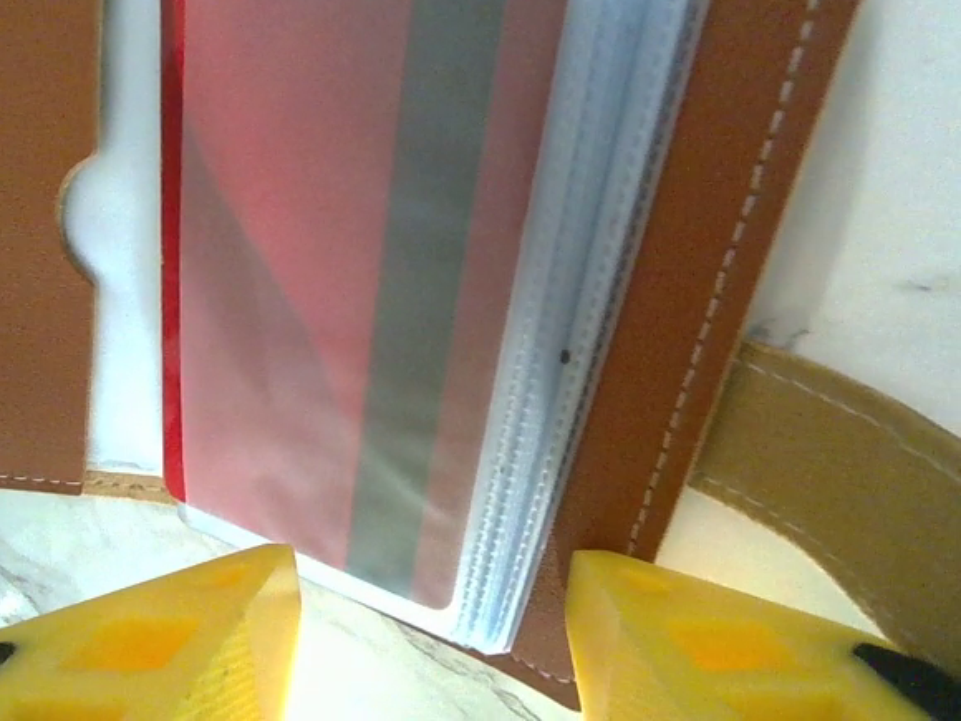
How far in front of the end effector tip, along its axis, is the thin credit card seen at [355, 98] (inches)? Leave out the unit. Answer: 0.4
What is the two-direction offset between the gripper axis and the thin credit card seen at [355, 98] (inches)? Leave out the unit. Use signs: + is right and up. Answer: [-0.4, 2.5]
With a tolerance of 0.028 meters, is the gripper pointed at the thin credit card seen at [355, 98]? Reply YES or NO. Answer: NO
